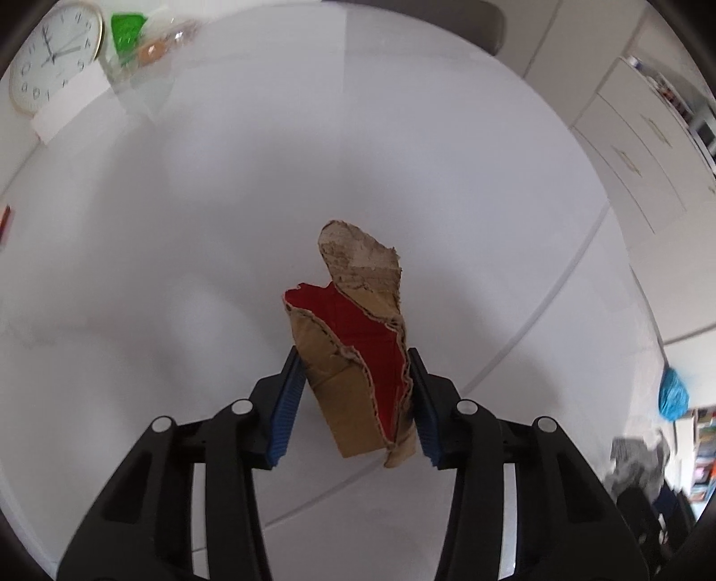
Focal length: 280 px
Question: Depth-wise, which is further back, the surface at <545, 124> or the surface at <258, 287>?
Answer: surface at <545, 124>

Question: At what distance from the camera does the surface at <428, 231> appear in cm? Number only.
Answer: 17

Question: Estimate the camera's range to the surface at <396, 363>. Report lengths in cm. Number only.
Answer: 10

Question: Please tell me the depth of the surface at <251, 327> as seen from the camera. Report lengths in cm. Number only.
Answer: 15

